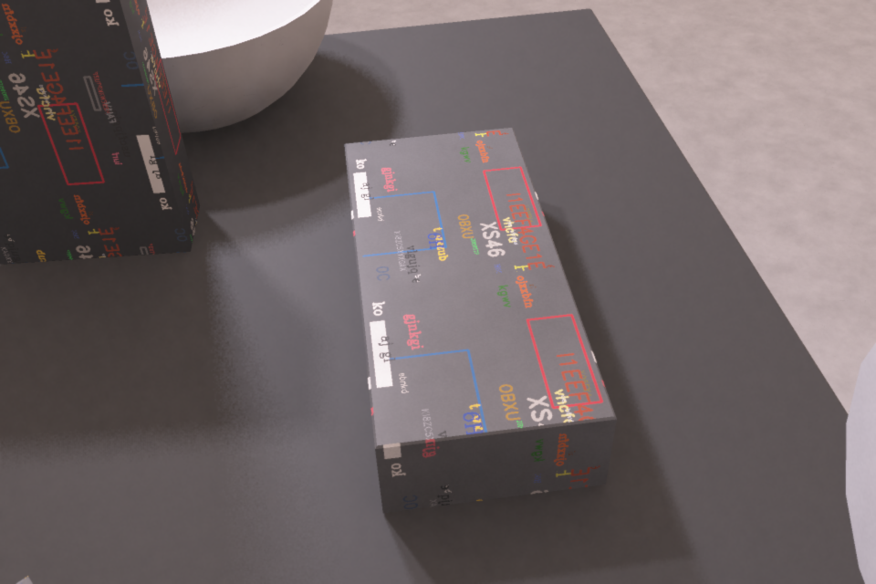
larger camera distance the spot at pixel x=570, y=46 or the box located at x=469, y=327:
The spot at pixel x=570, y=46.
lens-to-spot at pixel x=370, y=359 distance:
33.9cm.
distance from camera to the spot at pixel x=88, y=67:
38.0cm.
